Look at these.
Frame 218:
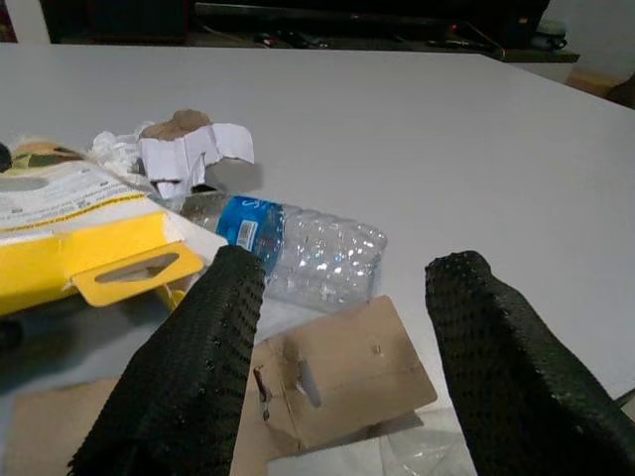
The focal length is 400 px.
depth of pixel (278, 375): 176 mm
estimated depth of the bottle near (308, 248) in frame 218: 213 mm
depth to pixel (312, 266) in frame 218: 212 mm
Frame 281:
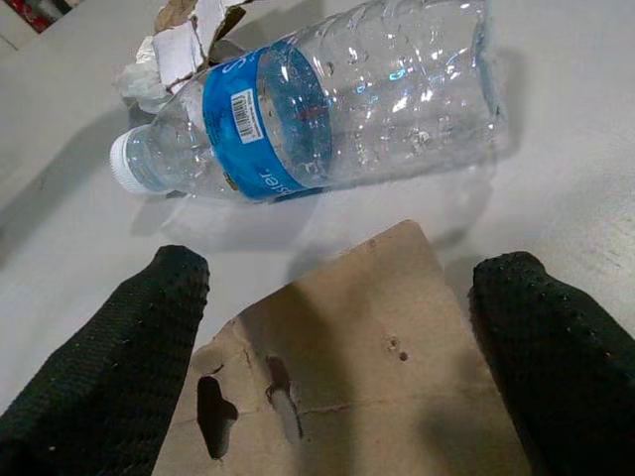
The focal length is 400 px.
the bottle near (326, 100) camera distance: 132 mm
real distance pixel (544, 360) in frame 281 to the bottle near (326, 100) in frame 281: 97 mm
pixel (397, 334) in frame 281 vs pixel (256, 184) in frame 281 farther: pixel (256, 184) in frame 281
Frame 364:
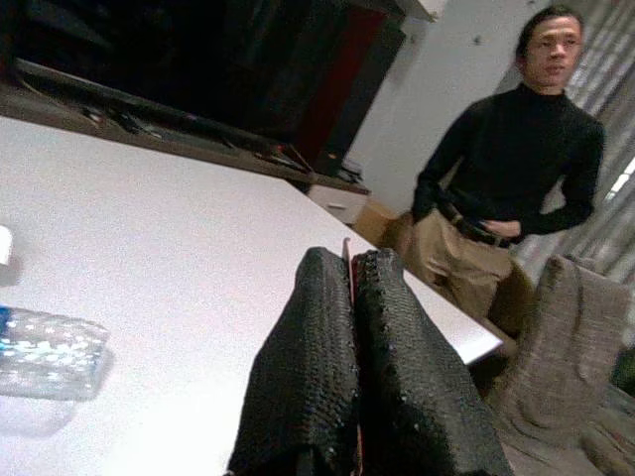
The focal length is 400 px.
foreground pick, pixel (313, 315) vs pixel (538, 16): pixel (313, 315)
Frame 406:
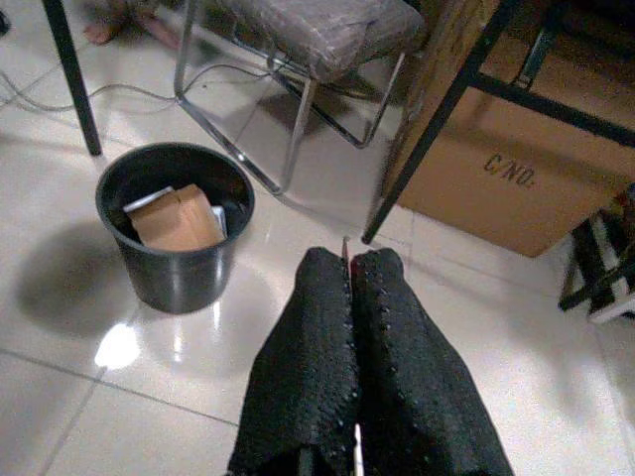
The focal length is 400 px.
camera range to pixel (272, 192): 1077 mm
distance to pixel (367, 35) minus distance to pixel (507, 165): -128 mm
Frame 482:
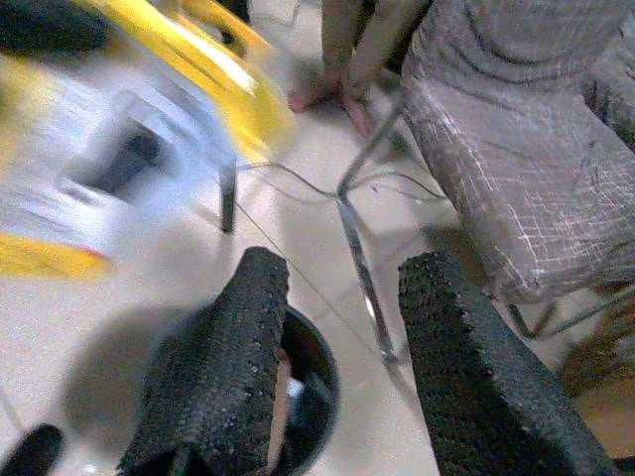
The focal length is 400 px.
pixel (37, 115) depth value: 182 mm
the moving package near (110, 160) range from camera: 213 mm
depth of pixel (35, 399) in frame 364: 248 mm
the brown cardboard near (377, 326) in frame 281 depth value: 94 mm
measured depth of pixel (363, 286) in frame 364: 83 mm
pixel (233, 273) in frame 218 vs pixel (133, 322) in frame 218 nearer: pixel (233, 273) in frame 218
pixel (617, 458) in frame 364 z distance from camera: 1180 mm
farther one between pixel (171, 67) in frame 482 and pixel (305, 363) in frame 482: pixel (305, 363) in frame 482
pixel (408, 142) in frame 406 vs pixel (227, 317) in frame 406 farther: pixel (408, 142) in frame 406
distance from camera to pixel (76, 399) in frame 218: 144 mm
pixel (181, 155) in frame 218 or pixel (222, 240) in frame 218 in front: pixel (222, 240) in frame 218
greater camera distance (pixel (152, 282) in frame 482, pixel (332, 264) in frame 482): pixel (332, 264) in frame 482
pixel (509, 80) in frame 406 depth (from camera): 794 mm
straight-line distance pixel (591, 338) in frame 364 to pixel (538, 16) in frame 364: 891 mm
